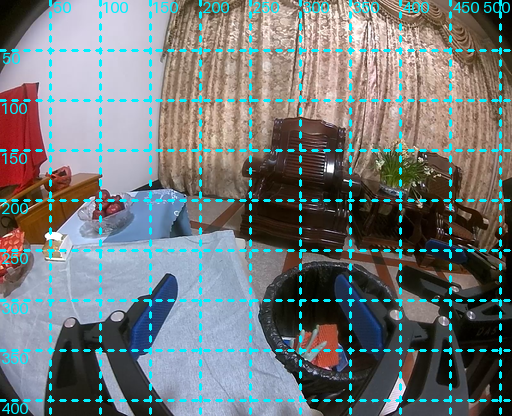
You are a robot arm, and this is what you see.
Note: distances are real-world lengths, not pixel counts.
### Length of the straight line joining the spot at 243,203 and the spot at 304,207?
3.4 ft.

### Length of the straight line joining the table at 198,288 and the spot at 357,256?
4.4 ft.

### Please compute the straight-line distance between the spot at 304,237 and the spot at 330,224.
0.7 ft.

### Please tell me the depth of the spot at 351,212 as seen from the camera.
6.1 ft.

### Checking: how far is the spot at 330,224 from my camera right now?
4.3 ft.

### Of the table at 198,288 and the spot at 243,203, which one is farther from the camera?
The spot at 243,203.

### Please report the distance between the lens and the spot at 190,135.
7.0 ft.

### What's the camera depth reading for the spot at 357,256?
4.5 ft.

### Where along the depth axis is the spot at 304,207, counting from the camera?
4.3 ft.

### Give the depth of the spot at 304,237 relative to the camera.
4.5 ft.

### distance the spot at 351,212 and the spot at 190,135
6.6 ft.

